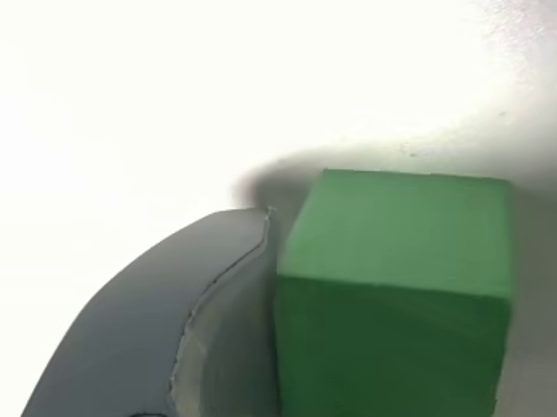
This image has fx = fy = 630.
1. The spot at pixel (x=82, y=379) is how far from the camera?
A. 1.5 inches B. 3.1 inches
B
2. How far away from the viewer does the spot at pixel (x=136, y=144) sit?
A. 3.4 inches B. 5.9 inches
B
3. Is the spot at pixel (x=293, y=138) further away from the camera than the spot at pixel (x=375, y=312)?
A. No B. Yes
B
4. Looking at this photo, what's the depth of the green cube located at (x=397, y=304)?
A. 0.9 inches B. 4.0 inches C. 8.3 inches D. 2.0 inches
B
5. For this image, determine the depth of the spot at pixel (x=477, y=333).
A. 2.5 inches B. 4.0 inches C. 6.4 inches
B
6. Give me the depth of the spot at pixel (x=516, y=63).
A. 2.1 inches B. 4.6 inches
B
